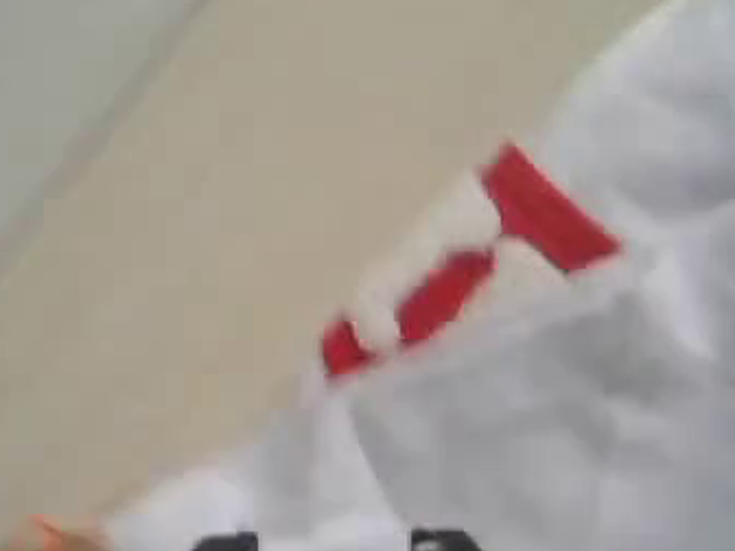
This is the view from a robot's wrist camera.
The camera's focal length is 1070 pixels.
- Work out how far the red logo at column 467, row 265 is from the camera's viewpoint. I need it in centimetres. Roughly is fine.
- 24 cm.
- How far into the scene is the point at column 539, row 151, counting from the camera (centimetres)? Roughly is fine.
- 23 cm.
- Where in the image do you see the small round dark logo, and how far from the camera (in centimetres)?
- Not in view.
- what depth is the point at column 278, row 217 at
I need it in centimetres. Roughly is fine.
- 31 cm.
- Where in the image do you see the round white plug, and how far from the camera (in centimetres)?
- Round white plug not visible.
